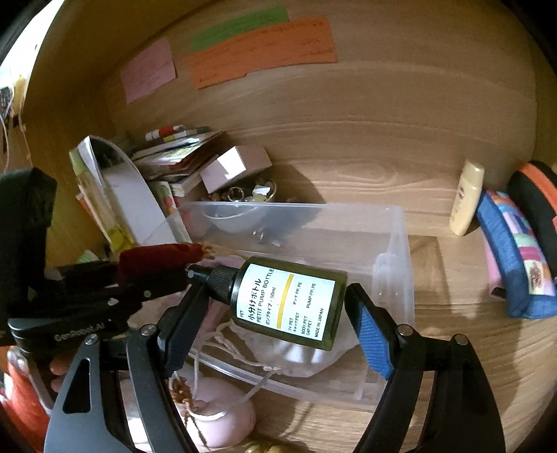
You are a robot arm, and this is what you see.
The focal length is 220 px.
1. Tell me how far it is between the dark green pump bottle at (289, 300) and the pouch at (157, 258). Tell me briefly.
Around 0.105 metres, point to point.
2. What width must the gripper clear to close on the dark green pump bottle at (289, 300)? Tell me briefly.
Looks like 0.037 metres.
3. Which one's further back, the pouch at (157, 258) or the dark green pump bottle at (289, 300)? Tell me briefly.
The pouch, I'd say.
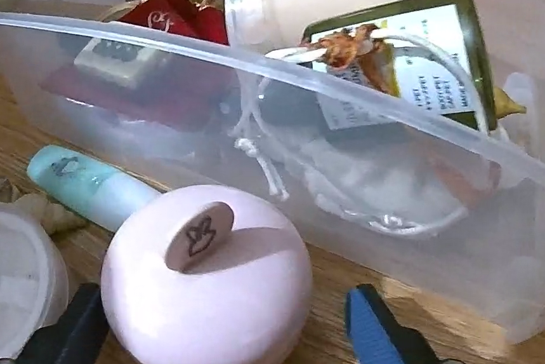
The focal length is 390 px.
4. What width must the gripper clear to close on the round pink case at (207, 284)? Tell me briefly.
Looks like 0.058 metres.
